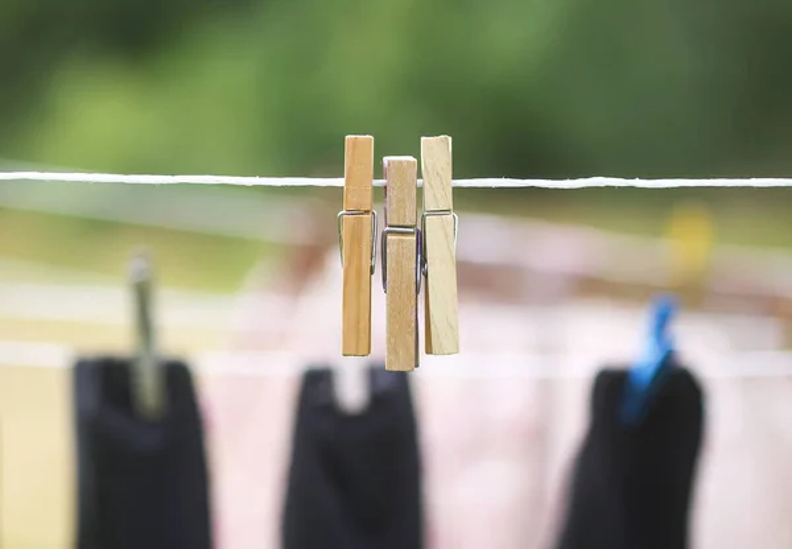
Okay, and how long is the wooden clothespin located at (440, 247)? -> about 78 millimetres
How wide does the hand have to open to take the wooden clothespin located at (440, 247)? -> about 12 millimetres
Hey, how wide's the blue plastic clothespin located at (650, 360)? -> about 11 millimetres
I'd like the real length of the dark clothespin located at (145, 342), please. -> about 68 millimetres
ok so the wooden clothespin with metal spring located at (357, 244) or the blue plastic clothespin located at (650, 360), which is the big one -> the wooden clothespin with metal spring
